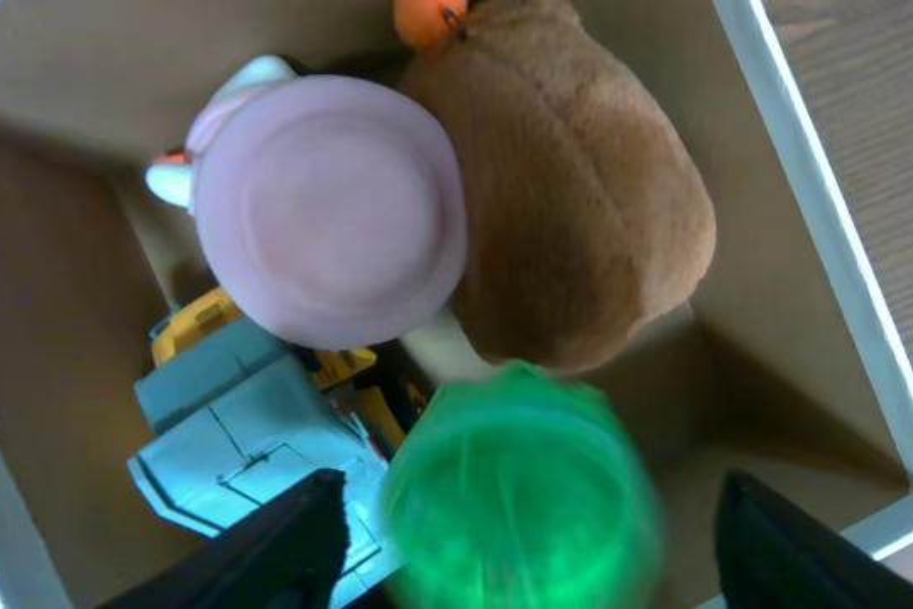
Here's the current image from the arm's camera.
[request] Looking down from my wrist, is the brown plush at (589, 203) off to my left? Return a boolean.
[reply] False
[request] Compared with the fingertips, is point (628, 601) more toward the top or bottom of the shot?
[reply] Bottom.
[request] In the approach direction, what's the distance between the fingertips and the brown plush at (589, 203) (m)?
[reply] Approximately 0.059 m.
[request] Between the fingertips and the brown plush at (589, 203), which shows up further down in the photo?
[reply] The fingertips.
